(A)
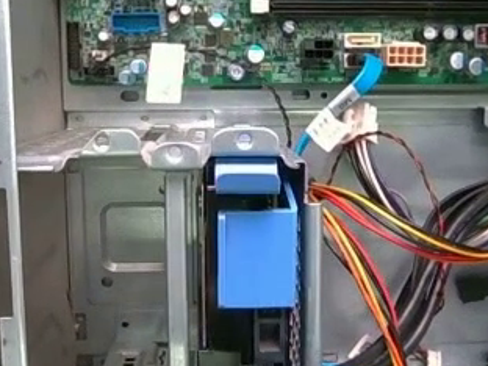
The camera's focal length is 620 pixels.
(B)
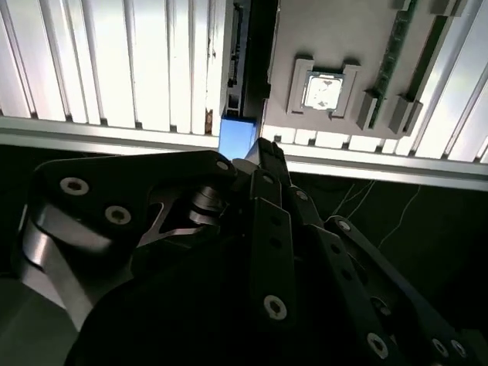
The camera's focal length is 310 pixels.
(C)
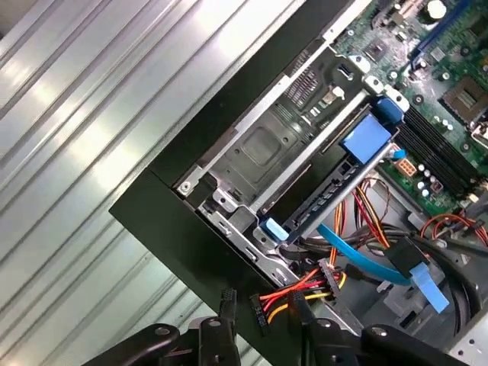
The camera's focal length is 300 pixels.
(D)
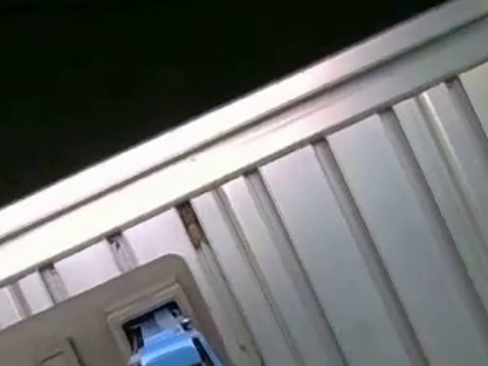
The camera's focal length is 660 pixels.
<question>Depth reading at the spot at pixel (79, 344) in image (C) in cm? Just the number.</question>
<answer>36.2</answer>
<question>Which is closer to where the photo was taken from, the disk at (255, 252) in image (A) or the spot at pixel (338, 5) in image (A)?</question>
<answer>disk at (255, 252) in image (A)</answer>
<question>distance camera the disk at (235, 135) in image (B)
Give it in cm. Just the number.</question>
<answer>17.9</answer>
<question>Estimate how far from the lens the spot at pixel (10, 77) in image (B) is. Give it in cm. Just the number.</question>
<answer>32.3</answer>
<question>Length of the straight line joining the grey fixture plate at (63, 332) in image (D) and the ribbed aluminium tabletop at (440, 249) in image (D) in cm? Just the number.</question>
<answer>20.5</answer>
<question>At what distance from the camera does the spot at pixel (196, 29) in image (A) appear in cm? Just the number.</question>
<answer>28.9</answer>
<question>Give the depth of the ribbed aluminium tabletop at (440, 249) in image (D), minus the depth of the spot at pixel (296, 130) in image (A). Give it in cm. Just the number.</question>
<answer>6.0</answer>
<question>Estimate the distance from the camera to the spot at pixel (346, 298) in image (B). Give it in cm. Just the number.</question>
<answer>7.6</answer>
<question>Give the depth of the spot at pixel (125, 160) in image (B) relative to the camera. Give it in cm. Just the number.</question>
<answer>9.1</answer>
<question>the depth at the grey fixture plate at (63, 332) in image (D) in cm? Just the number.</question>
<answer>32.1</answer>
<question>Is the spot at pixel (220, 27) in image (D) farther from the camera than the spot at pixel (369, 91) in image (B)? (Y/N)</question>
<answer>Y</answer>
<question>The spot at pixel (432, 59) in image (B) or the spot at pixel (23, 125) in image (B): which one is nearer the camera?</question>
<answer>spot at pixel (432, 59) in image (B)</answer>
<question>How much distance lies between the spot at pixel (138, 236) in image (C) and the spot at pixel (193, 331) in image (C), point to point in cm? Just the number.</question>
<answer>8.5</answer>
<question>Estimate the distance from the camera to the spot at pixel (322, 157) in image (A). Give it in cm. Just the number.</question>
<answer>31.1</answer>
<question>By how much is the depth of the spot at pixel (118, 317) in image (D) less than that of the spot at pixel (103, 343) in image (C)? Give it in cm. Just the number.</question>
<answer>5.3</answer>
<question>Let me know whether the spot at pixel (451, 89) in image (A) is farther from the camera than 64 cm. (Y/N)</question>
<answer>N</answer>
